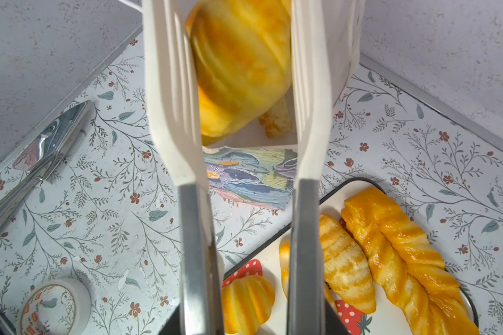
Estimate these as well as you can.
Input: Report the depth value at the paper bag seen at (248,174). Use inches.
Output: Roughly 8.6 inches from the viewpoint.
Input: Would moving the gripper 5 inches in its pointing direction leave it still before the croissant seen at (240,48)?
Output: No.
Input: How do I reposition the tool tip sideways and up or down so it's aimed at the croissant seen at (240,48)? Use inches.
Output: Approximately 0.3 inches left and 3.4 inches up.
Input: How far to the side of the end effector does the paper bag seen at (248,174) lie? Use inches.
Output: 0.3 inches left to line up with the paper bag seen at (248,174).
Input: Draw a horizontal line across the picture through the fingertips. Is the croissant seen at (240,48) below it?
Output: No.
